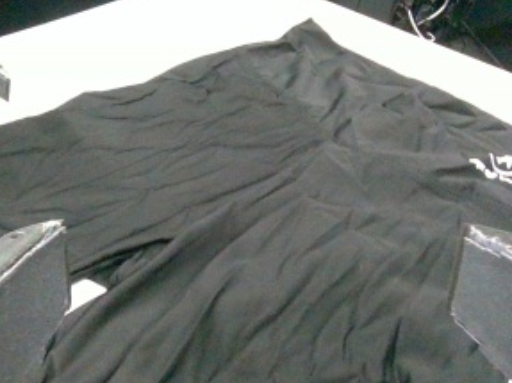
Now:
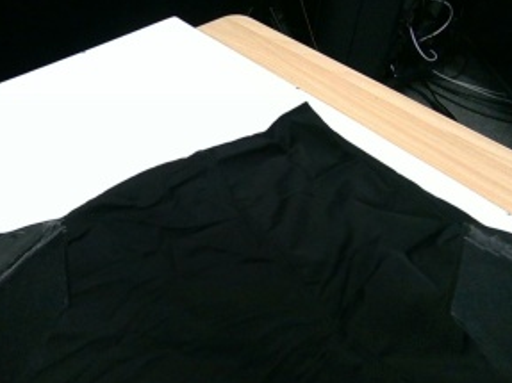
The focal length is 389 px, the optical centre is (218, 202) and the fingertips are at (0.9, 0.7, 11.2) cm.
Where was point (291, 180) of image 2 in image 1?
[301, 65]
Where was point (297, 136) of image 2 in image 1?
[303, 39]
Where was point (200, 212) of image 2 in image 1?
[234, 81]
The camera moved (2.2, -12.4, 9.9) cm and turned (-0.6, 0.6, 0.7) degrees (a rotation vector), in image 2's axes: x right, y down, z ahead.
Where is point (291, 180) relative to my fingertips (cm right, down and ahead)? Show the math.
In image 1: (301, 65)
Lens distortion: small
With the camera's turn undone = (301, 65) rotated by (0.6, -0.6, -0.7) degrees = (295, 60)
Disparity in y = 60 − 180 = -120 px
Pixels from centre = 60 − 202 = -142 px
Depth = (focal length × move down − pixels from centre × move ahead) ÷ disparity = (389 × (-12.4) − (-142) × 9.9) ÷ (-120) = (-4823.6 − (-1405.8)) ÷ (-120) = -3417.8 ÷ (-120) = 28.5 cm
Right of the camera = (x − centre x) × depth ÷ focal length = (291 − 218) × 28.5 ÷ 389 = 5.3 cm
Down from the camera = (y − centre y) × depth ÷ focal length = (180 − 202) × 28.5 ÷ 389 = -1.6 cm
From the fingertips = (right, down, depth) − fingertips = (5.3, -1.6, 28.5) − (0.9, 0.7, 11.2) = (4.4, -2.3, 17.3) cm
Between the fingers? no
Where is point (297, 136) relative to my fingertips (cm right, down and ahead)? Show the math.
In image 1: (303, 39)
Lens distortion: small
With the camera's turn undone = (303, 39) rotated by (0.6, -0.6, -0.7) degrees = (297, 34)
Disparity in y = 34 − 136 = -102 px
Pixels from centre = 34 − 202 = -168 px
Depth = (focal length × move down − pixels from centre × move ahead) ÷ disparity = (389 × (-12.4) − (-168) × 9.9) ÷ (-102) = (-4823.6 − (-1663.2)) ÷ (-102) = -3160.4 ÷ (-102) = 31.0 cm
Right of the camera = (x − centre x) × depth ÷ focal length = (297 − 218) × 31.0 ÷ 389 = 6.3 cm
Down from the camera = (y − centre y) × depth ÷ focal length = (136 − 202) × 31.0 ÷ 389 = -5.3 cm
From the fingertips = (right, down, depth) − fingertips = (6.3, -5.3, 31.0) − (0.9, 0.7, 11.2) = (5.4, -6.0, 19.8) cm
Between the fingers? no
